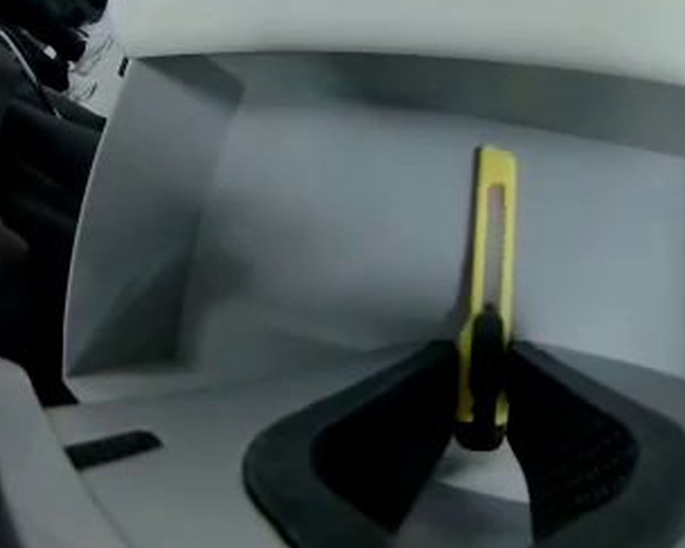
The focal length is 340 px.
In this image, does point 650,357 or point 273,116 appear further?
point 273,116

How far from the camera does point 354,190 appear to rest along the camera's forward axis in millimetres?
121

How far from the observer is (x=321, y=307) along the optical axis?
12.9 cm

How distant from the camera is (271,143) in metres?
0.139

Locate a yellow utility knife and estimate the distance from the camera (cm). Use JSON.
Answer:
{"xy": [487, 255], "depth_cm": 11.0}

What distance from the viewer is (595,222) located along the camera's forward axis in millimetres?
87

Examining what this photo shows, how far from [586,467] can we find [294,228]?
118mm

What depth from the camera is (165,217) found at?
0.150 m

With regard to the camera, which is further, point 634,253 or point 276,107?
point 276,107

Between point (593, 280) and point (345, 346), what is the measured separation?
86 millimetres

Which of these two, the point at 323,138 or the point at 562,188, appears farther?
the point at 323,138

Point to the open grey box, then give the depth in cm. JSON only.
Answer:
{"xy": [291, 222], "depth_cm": 13.4}

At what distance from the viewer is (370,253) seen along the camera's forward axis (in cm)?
11.9

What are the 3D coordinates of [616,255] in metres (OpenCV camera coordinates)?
(0.085, -0.001, 0.085)

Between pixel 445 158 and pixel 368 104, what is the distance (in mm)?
37

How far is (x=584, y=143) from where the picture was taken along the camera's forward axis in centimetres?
8.6

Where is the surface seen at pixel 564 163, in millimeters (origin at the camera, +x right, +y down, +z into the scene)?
(71, -34, 90)

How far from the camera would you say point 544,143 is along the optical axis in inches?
3.61

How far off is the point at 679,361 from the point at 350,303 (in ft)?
0.374
